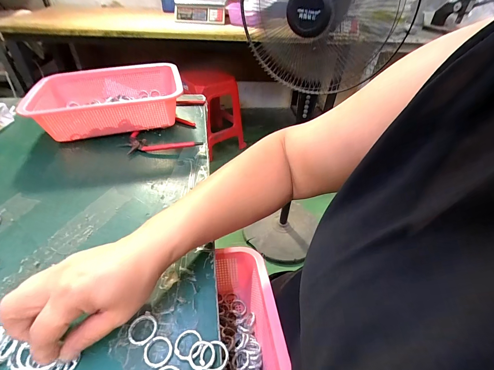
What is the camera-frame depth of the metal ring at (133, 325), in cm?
24.2
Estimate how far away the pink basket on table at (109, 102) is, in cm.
51.8
